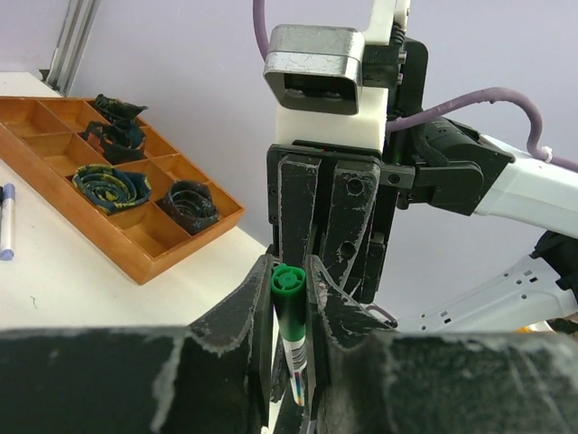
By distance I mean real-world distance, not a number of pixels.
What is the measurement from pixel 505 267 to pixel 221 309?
2.429 feet

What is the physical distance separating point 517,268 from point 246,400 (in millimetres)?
439

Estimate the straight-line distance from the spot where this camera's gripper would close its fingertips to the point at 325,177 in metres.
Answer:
0.056

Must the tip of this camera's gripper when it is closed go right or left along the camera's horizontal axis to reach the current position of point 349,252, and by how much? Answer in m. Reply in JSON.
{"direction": "right", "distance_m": 0.030}

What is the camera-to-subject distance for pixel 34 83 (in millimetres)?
661

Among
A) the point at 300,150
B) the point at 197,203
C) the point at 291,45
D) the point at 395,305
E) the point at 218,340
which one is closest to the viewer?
the point at 218,340

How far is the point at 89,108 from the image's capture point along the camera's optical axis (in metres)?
0.619

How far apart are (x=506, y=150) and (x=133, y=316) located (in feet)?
1.433

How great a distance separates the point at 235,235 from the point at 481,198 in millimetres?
488

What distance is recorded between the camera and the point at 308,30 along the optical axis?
150mm

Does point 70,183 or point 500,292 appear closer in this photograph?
point 500,292

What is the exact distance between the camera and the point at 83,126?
0.630 meters

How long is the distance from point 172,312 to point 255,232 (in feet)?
1.113

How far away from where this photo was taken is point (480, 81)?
0.586m

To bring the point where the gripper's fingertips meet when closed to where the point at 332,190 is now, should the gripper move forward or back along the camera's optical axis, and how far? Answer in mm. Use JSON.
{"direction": "forward", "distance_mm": 27}

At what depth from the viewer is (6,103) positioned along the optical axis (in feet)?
1.681

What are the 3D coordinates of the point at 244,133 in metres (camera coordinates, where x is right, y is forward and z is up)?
(-0.101, 0.707, 0.166)

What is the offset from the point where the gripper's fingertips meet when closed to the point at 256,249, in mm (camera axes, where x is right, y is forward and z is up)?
(-71, 543, -45)

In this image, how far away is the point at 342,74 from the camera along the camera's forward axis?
0.475 feet

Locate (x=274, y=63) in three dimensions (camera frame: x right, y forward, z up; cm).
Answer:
(-0.9, 15.1, 6.6)

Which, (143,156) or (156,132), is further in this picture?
(156,132)

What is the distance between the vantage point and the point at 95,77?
2.396 feet

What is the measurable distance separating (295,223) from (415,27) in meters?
0.542

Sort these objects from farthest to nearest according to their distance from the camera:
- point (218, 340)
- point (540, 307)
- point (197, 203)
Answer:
point (197, 203) → point (540, 307) → point (218, 340)

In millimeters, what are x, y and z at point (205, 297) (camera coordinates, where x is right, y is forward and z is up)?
(-132, 522, -121)

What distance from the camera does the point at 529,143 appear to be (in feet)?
0.981
